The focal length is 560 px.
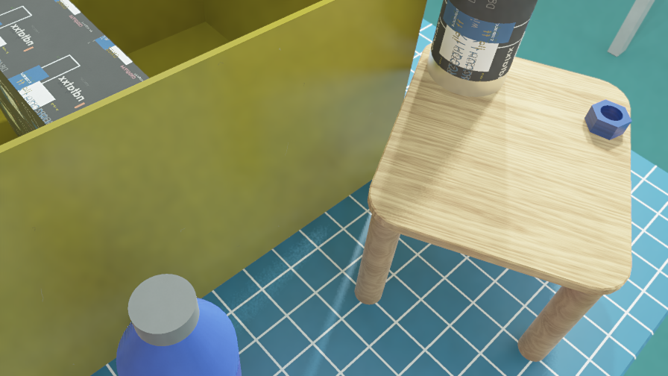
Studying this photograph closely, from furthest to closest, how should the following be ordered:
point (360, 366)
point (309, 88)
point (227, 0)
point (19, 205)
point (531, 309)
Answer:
point (227, 0)
point (531, 309)
point (360, 366)
point (309, 88)
point (19, 205)

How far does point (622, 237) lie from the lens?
1.170 ft

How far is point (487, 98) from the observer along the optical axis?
432mm

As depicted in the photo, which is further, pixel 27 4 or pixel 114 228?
pixel 27 4

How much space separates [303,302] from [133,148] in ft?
0.685

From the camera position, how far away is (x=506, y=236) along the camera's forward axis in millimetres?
350

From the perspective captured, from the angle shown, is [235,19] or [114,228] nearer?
[114,228]

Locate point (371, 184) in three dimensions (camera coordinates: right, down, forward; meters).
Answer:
(0.025, -0.002, 0.368)

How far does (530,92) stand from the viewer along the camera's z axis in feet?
1.443

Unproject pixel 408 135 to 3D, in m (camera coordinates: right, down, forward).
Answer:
(0.053, -0.037, 0.399)

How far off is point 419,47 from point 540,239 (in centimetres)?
38.0

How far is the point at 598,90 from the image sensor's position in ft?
1.471

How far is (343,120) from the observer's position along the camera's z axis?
1.397 ft

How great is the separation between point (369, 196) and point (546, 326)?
0.526 ft

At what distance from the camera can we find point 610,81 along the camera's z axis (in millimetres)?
1805

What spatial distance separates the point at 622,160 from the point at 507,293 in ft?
0.464

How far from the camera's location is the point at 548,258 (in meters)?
0.342
